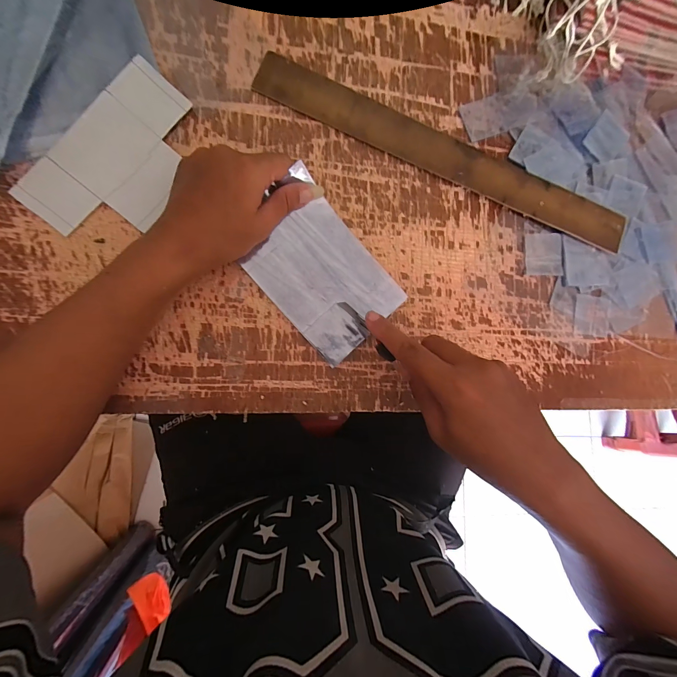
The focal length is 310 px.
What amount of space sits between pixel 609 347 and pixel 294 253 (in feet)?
1.234

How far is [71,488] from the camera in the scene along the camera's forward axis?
2.954 ft

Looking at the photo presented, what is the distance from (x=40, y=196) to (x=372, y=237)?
30.6 cm

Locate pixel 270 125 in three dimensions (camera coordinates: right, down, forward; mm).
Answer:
(-69, -217, 320)

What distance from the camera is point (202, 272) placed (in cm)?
26.6

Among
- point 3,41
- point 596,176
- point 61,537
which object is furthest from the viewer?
point 61,537

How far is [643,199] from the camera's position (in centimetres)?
37.8

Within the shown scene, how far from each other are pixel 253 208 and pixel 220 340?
0.406 ft

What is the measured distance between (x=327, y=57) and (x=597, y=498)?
49.5 centimetres

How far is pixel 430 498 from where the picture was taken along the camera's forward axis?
1.620 ft

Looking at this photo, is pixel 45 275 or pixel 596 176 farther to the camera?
pixel 596 176

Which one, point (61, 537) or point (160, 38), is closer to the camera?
point (160, 38)

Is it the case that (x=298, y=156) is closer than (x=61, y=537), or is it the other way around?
(x=298, y=156)

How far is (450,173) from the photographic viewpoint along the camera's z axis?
0.346 meters

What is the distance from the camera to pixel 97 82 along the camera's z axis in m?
0.289

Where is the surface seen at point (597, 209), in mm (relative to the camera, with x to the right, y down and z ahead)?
(298, -148, 360)

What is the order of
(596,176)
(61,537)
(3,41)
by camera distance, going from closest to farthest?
(3,41) → (596,176) → (61,537)

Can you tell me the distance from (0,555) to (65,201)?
27.4 centimetres

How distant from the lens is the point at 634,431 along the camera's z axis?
127.4cm

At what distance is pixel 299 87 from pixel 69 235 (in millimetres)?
267

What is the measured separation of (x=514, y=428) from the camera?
0.229 m

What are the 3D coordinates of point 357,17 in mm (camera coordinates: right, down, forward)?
(21, -353, 345)

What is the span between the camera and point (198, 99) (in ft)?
1.010
